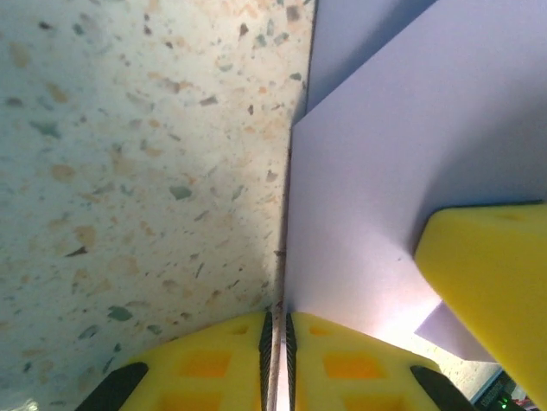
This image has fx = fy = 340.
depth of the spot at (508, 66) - 7.8cm.
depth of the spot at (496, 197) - 9.8cm.
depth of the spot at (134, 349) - 7.0cm.
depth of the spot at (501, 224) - 6.9cm.
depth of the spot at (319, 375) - 6.0cm.
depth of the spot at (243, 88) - 6.4cm.
